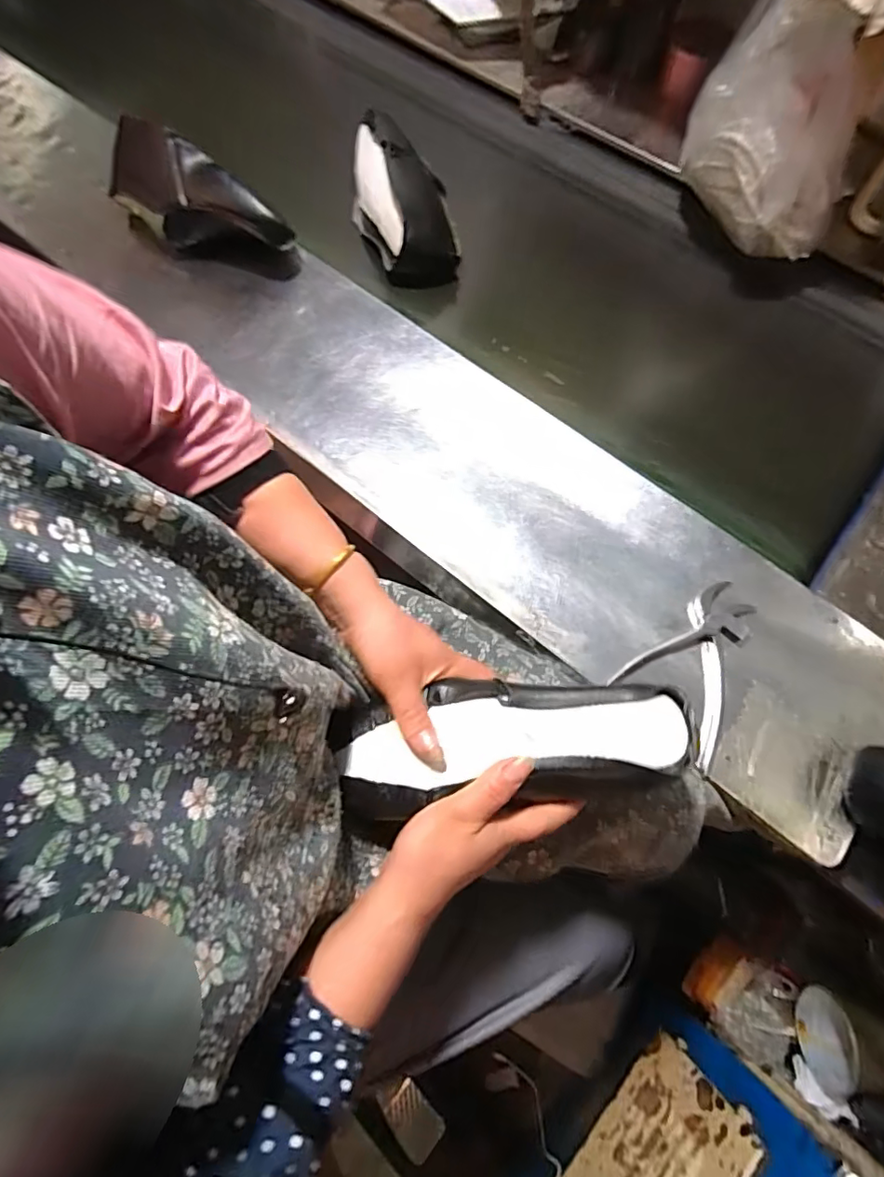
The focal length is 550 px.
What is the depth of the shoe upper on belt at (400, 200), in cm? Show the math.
Opposite edges: (374, 110), (420, 290)
Physical size: about 25.6 cm
Size in the image = sqrt((420 - 374)^2 + (290 - 110)^2) = 186 px
Depth = focal length * physical size / size in the image = 550 * 25.6 / 186 = 75.7 cm
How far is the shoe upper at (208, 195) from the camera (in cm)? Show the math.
Opposite edges: (116, 127), (295, 275)
Physical size: about 28.2 cm
Size in the image = sqrt((295 - 116)^2 + (275 - 127)^2) = 232 px
Depth = focal length * physical size / size in the image = 550 * 28.2 / 232 = 66.9 cm
